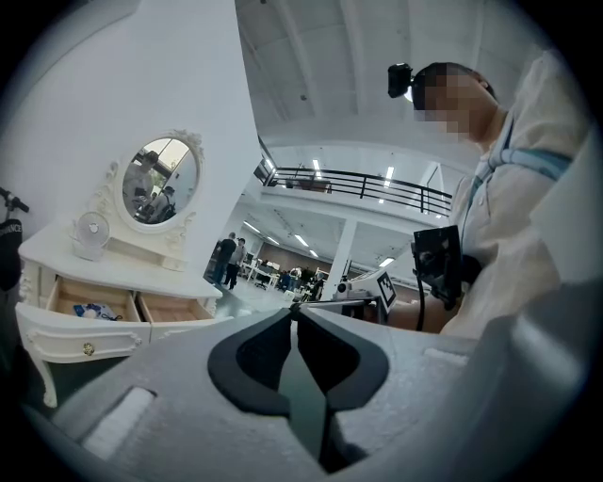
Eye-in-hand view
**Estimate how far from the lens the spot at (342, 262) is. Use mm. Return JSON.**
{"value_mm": 2472}

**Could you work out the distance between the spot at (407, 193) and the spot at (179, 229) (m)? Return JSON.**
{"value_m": 3.879}

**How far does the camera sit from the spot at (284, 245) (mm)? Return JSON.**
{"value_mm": 5541}

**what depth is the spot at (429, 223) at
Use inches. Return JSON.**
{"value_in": 88.0}

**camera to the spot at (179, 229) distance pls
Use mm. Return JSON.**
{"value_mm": 800}

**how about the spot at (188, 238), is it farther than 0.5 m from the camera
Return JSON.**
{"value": true}

